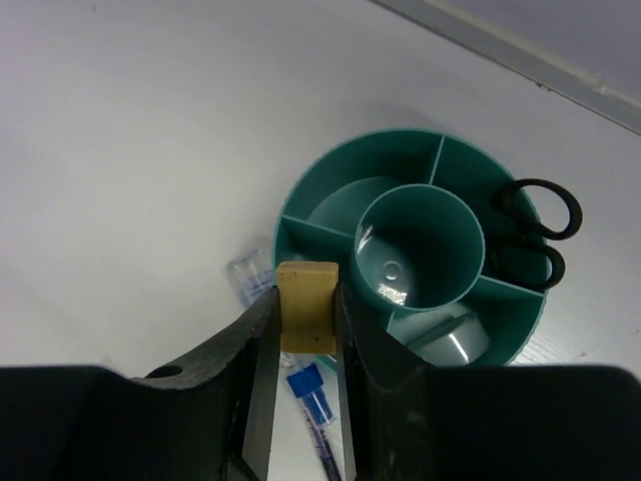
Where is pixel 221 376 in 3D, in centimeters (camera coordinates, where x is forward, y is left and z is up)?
(6.9, 1.8, -2.3)

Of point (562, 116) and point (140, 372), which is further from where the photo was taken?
point (562, 116)

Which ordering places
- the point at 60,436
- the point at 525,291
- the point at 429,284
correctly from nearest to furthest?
the point at 60,436 → the point at 525,291 → the point at 429,284

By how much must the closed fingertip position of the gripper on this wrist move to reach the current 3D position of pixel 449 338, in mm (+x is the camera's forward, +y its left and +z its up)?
(76, -77, -35)

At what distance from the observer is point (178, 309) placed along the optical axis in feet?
0.99

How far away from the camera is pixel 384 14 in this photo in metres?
0.35

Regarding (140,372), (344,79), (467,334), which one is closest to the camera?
(467,334)

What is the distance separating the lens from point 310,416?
269 mm

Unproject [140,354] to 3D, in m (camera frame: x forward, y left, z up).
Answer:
(0.296, 0.137, -0.083)

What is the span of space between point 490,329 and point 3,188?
0.39m

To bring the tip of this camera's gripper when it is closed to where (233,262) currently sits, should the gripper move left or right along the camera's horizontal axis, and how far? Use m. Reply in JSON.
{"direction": "left", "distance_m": 0.063}

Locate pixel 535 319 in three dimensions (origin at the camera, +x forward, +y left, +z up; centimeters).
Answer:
(20.2, -10.9, -3.9)

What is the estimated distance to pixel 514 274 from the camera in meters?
0.23

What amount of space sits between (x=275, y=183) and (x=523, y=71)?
0.24 metres

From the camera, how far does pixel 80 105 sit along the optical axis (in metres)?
0.34

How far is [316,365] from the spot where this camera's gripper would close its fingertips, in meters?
0.15

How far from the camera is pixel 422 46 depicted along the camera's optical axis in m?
0.34

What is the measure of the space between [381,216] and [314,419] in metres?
0.14

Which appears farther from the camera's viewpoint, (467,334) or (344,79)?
(344,79)

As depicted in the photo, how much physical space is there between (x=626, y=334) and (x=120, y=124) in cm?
43.4

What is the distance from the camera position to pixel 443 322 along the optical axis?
9.41 inches

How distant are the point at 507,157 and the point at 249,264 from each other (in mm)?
223

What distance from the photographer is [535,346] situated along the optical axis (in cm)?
28.8

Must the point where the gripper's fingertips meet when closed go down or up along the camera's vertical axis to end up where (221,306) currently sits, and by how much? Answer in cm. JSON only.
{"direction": "down", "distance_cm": 2.9}

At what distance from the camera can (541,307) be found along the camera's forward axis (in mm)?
202

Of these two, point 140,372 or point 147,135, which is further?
point 147,135

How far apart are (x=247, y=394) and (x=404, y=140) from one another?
18.7 centimetres
